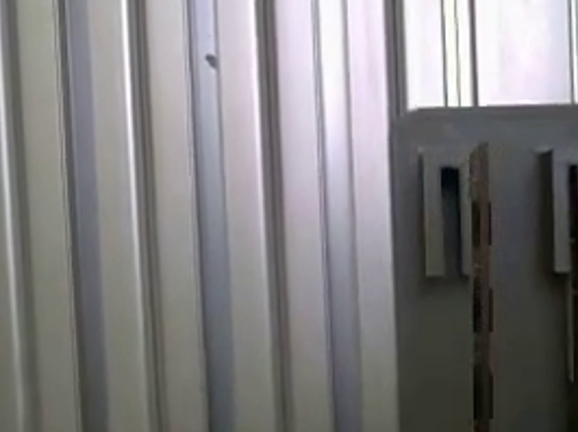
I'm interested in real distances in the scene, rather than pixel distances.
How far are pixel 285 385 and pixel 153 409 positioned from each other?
0.139 ft

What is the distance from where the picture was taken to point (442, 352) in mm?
256

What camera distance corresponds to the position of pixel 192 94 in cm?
27.5

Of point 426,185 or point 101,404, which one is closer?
point 426,185

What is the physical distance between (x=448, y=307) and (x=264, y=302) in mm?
58

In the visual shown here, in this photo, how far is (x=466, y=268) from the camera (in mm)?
252

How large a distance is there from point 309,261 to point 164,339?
0.052 m

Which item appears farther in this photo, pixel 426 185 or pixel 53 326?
pixel 53 326

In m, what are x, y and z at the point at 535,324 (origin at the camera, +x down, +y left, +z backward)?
(0.033, -0.074, -0.251)

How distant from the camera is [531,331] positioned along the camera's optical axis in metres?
0.251

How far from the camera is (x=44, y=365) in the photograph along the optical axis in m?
0.280

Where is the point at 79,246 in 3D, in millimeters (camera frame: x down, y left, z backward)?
(10, 64, -279)

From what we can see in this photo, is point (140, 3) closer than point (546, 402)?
No

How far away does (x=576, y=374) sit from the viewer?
0.245 m

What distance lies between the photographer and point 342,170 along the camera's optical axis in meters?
0.268

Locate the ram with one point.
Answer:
[483, 352]

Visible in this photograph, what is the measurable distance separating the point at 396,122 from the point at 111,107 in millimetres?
88

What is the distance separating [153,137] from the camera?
27.6 cm
